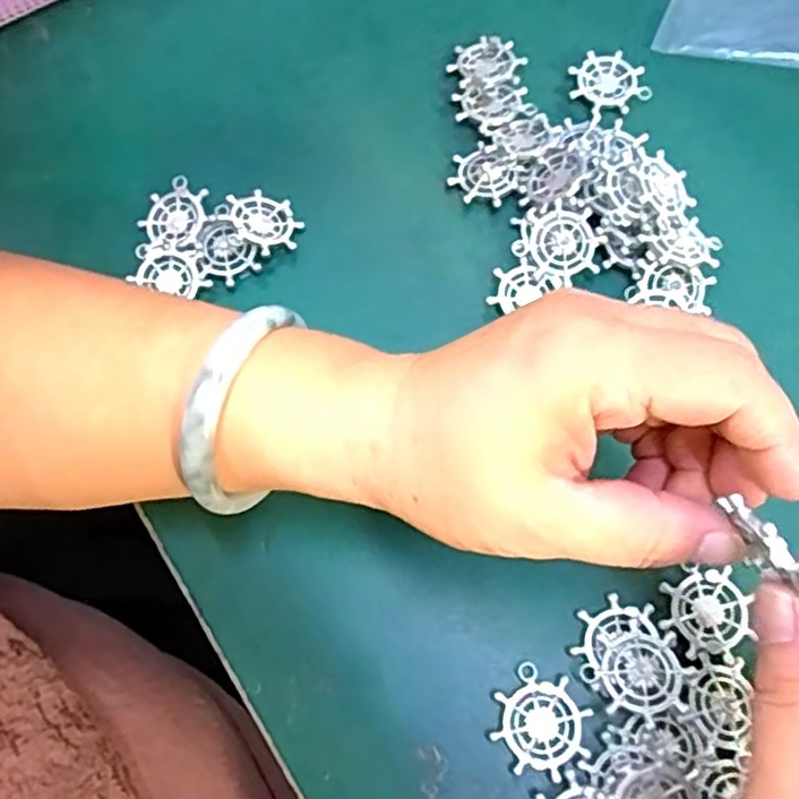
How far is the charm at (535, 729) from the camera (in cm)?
24.8
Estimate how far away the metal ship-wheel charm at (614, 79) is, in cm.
32.9
